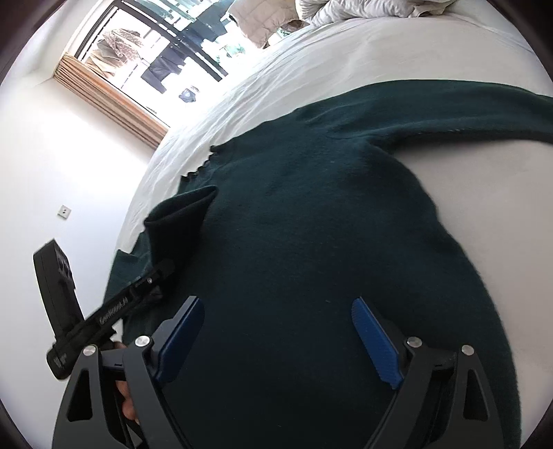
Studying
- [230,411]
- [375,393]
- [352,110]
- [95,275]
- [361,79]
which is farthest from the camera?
[95,275]

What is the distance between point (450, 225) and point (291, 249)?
0.354ft

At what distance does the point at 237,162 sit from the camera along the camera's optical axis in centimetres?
25.3

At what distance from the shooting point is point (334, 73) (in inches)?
10.25

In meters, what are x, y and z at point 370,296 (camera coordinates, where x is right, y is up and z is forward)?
(0.051, -0.030, 0.103)

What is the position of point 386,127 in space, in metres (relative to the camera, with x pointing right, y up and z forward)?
(0.092, 0.094, 0.140)

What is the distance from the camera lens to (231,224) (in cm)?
20.2

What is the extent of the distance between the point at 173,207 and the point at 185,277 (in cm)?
7.6

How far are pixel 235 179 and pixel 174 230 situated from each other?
0.092 m

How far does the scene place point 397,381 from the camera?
0.167 ft

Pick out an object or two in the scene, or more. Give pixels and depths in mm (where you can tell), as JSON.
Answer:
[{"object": "raised sleeve", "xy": [179, 220], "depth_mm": 195}, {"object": "white wall", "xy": [51, 155]}]

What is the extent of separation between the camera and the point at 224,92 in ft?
2.282

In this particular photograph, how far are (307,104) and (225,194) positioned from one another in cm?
17.6

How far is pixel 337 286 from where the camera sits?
117 mm

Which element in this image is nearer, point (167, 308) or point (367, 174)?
point (367, 174)

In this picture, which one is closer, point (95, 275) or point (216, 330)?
point (216, 330)

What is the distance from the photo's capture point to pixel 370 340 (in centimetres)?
8.0

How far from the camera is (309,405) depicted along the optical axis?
91 mm
